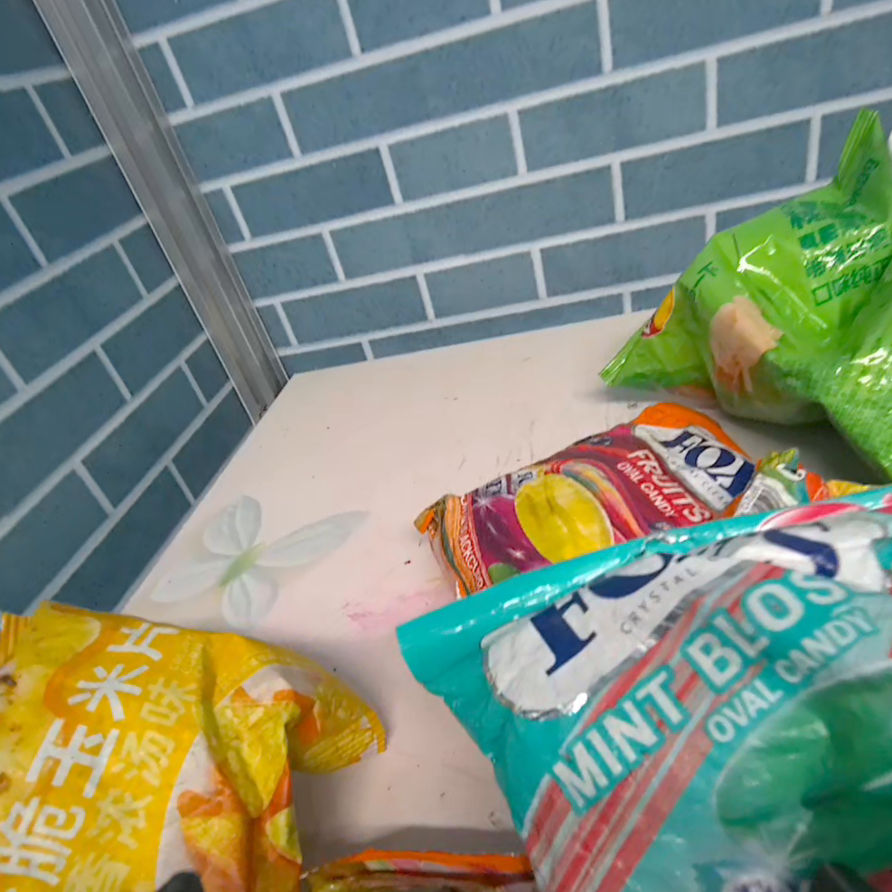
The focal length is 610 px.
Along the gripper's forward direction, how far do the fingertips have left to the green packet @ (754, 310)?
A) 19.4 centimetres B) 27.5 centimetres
A)
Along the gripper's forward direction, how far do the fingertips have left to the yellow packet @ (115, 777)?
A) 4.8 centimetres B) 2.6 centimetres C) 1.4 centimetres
A)
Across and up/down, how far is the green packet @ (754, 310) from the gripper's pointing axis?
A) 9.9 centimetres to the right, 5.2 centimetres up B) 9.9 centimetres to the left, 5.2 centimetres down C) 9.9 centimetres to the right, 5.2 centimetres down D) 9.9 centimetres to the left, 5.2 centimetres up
A)
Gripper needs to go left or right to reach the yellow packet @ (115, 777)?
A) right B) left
B)
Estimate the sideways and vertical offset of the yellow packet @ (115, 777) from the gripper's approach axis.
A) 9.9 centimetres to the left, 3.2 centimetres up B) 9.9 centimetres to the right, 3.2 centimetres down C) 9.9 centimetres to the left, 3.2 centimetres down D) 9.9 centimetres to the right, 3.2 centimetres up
C)
